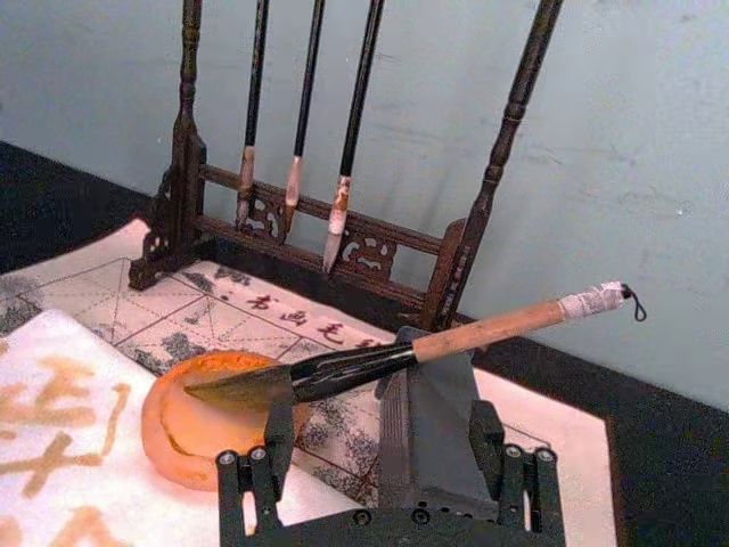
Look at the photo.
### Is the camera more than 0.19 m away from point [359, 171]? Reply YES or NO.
YES

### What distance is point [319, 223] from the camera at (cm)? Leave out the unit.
50.7

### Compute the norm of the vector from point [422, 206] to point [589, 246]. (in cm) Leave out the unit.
15.7

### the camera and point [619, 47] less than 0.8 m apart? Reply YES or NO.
YES

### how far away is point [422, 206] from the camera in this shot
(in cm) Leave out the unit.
44.8

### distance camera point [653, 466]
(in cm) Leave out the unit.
31.6

